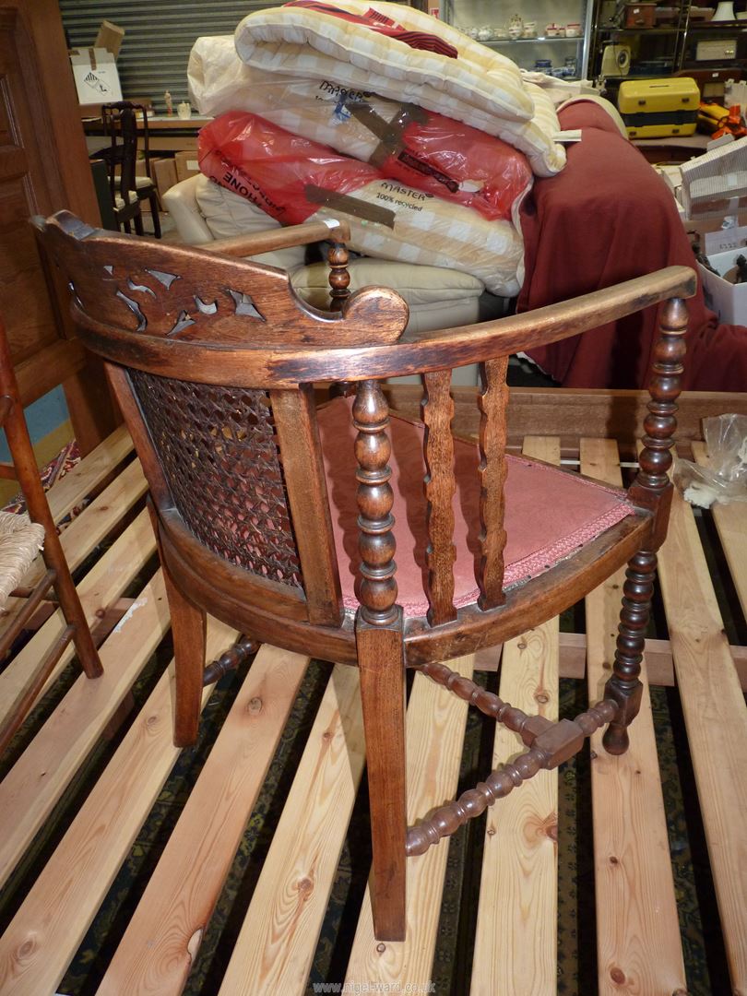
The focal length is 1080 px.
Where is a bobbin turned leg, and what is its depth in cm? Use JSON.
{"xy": [381, 663], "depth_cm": 113.0}
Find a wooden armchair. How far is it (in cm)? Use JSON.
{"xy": [366, 497], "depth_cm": 106.5}
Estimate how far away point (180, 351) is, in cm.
104.3
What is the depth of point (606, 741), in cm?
143.3
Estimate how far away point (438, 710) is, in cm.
149.7
